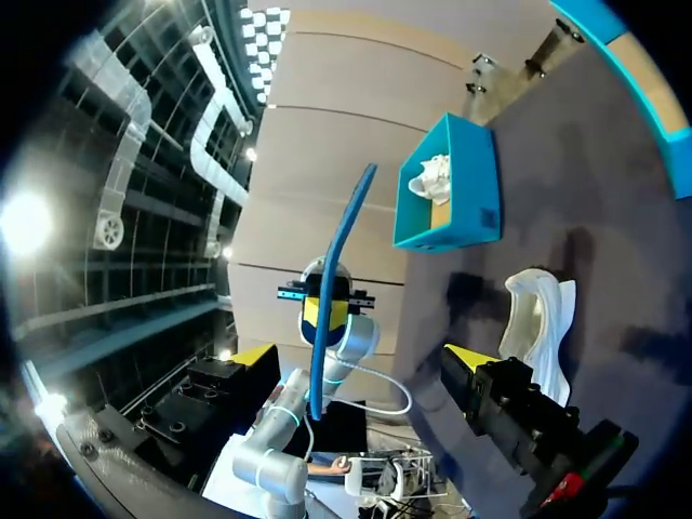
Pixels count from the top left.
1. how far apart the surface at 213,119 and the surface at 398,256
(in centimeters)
536 cm
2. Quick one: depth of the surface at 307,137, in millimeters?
1685 mm
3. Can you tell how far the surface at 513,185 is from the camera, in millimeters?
396 mm
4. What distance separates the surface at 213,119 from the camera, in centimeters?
366 cm
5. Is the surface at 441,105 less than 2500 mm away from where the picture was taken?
yes
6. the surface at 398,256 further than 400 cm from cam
no
